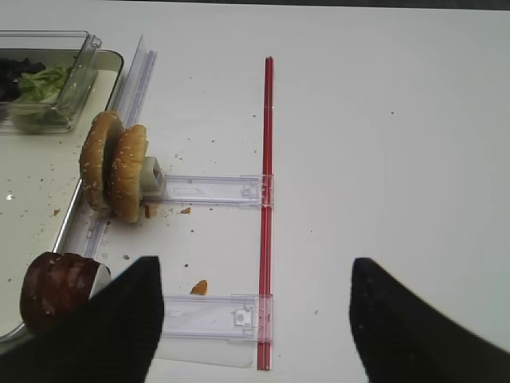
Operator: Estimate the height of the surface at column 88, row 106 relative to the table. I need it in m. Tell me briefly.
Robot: It's 0.000 m up.
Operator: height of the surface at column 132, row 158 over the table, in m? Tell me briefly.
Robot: Its height is 0.076 m.
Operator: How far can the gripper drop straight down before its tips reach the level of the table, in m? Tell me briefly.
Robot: I'd estimate 0.223 m.
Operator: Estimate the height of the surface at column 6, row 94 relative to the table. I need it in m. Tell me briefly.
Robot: Its height is 0.016 m.
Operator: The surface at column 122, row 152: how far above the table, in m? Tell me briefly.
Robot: It's 0.077 m up.
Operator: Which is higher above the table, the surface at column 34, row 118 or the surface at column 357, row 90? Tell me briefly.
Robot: It's the surface at column 34, row 118.
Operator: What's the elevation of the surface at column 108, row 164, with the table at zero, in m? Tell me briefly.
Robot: It's 0.071 m up.
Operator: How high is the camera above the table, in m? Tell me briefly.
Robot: It's 0.338 m up.
